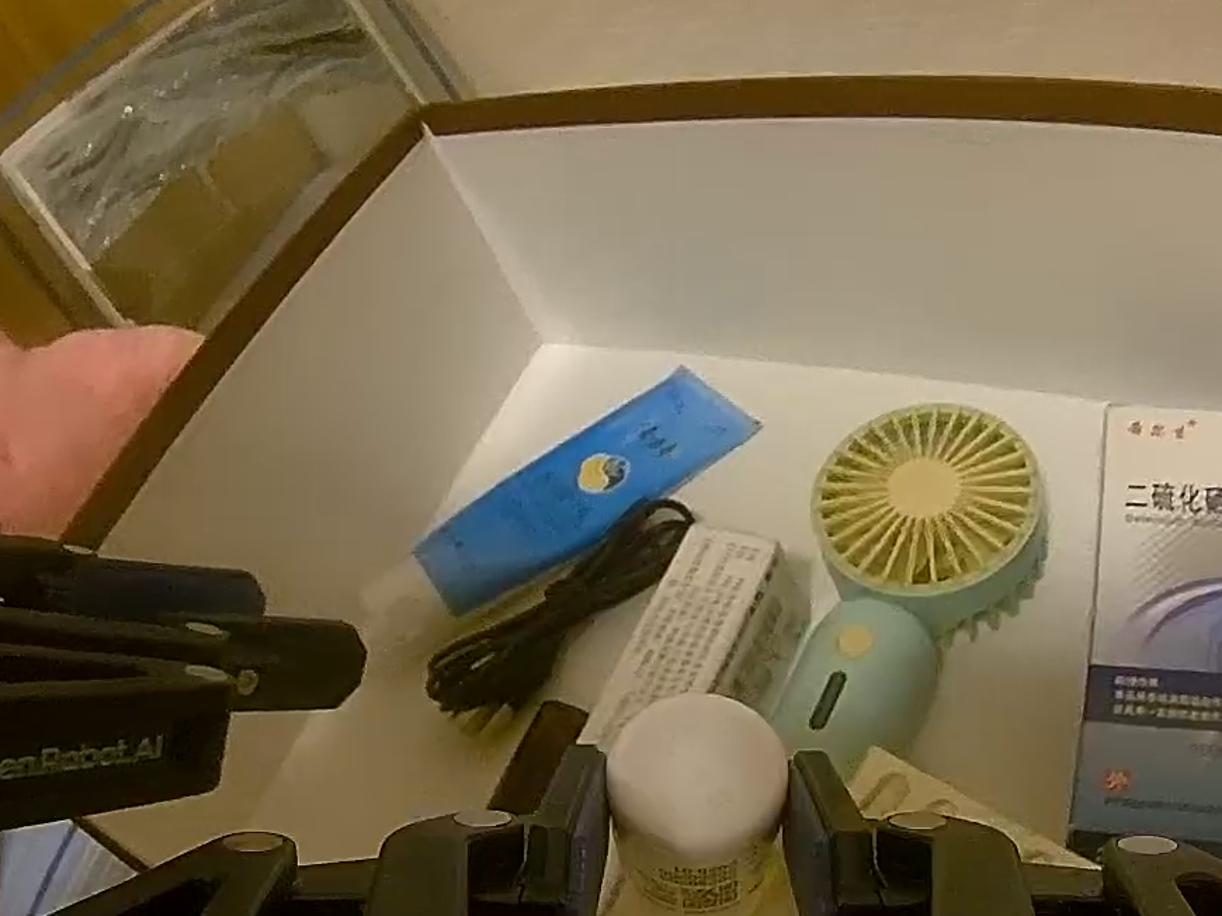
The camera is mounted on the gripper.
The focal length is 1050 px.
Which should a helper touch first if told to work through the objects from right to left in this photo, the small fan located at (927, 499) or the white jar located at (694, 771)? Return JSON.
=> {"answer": "the small fan"}
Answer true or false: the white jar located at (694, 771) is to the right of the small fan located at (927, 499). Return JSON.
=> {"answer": "false"}
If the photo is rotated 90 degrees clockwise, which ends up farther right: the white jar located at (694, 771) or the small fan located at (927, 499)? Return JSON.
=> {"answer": "the small fan"}
